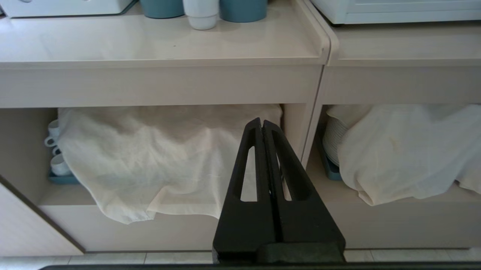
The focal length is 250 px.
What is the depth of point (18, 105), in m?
0.502
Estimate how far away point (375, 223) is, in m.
0.870
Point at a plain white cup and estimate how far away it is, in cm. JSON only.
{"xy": [61, 170], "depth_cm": 80.4}
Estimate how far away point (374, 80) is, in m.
0.465
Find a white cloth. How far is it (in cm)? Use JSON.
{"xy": [149, 155], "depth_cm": 74.2}
